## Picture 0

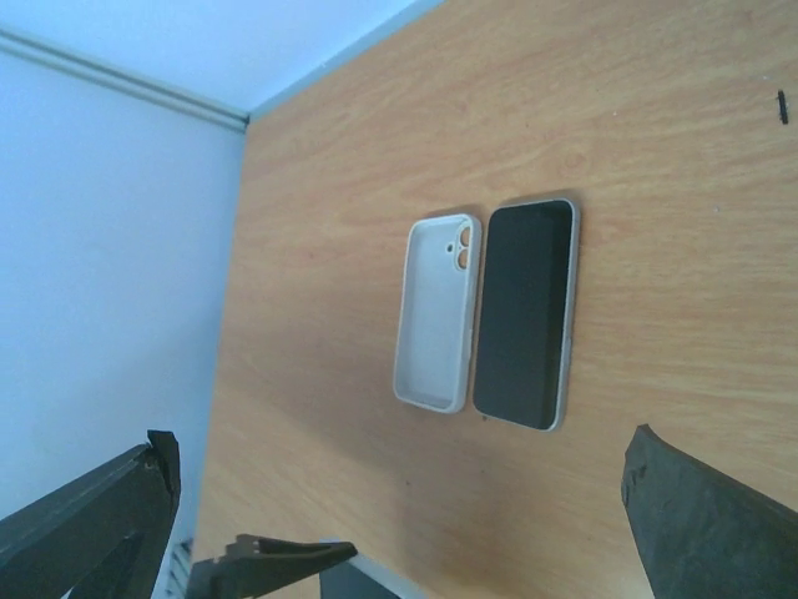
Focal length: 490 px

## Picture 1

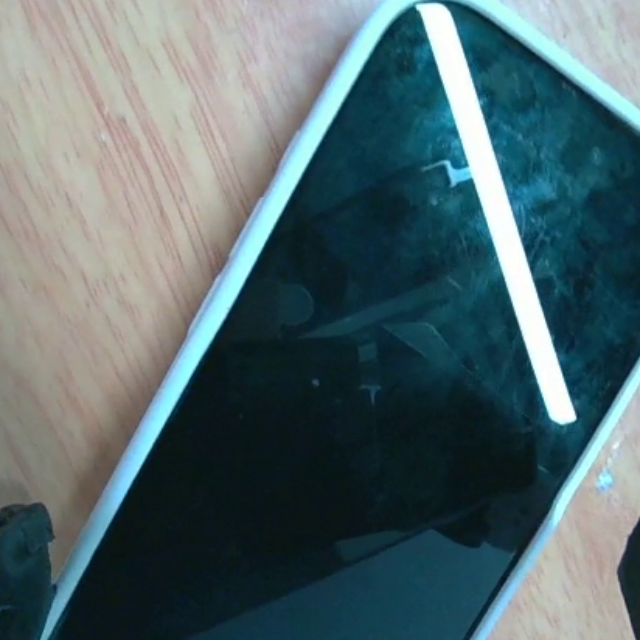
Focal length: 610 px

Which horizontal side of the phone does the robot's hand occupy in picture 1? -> Left
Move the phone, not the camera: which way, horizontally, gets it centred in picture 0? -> Left
